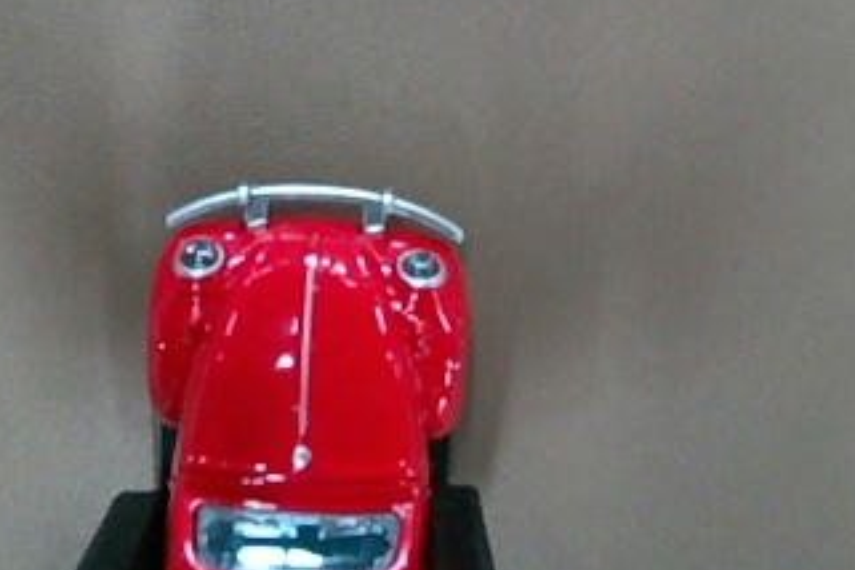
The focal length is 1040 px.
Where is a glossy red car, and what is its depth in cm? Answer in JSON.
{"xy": [310, 331], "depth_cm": 13.1}
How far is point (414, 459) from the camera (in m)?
0.130
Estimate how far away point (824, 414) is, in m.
0.166
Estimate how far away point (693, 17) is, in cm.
15.6
